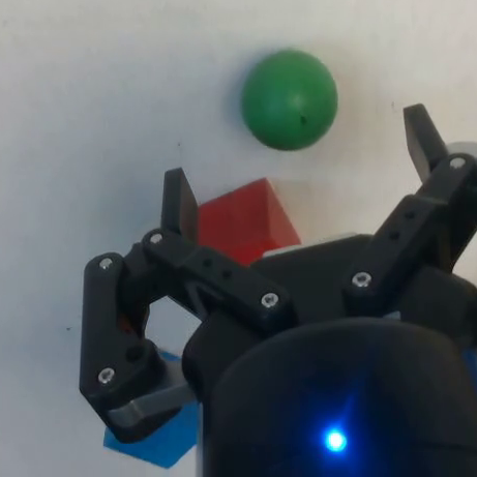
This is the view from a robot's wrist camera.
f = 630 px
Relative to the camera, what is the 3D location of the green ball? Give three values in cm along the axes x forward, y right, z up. (26.5, 3.0, 6.1)
